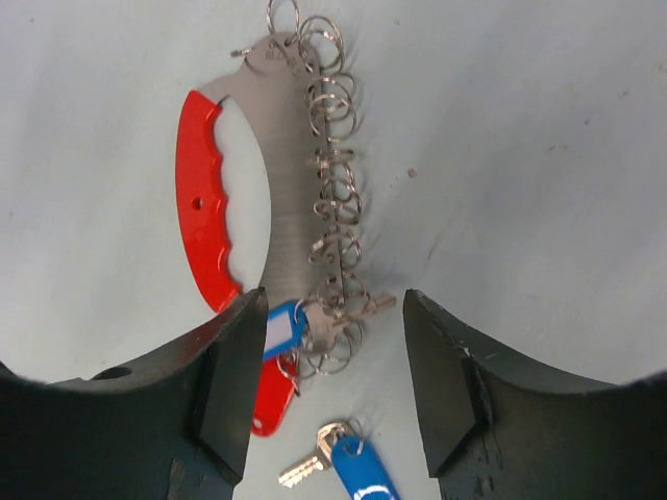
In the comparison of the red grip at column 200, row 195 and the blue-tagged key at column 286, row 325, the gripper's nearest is the blue-tagged key.
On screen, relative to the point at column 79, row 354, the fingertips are higher.
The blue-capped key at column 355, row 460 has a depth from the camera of 19.4 cm.
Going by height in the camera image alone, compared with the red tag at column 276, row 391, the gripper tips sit higher.
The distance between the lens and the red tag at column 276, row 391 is 20.7 cm.
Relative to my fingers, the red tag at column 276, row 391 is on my left.
